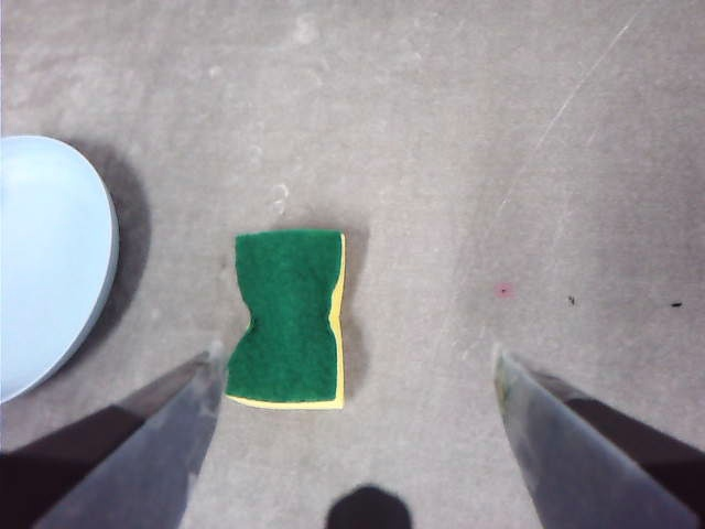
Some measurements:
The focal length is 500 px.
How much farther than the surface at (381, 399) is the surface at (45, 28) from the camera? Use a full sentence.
The depth offset of the surface at (45, 28) relative to the surface at (381, 399) is 15.1 cm.
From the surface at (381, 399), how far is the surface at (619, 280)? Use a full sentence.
From the surface at (381, 399) to the surface at (619, 280) it is 15.3 cm.
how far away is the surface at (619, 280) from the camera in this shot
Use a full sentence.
In this image, the depth of the surface at (619, 280) is roughly 28.4 cm.
